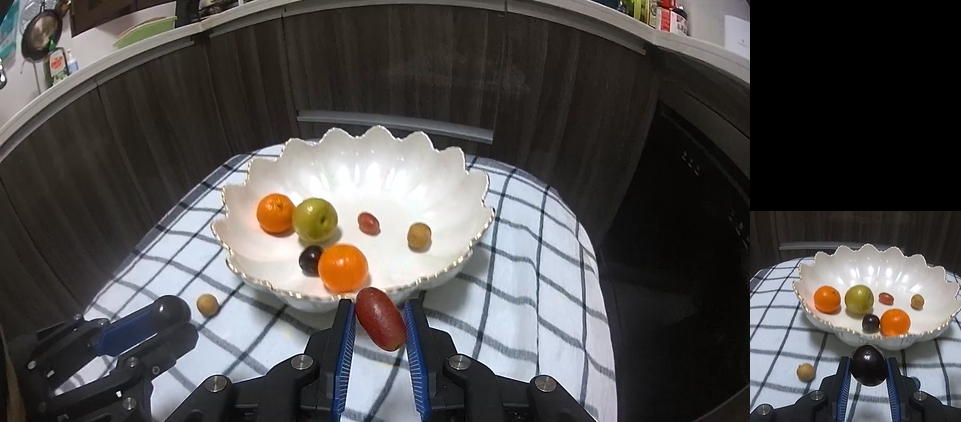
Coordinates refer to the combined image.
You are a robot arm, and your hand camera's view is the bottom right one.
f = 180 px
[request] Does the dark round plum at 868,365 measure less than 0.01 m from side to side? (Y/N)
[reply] N
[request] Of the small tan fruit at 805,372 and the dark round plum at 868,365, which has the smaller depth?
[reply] the dark round plum
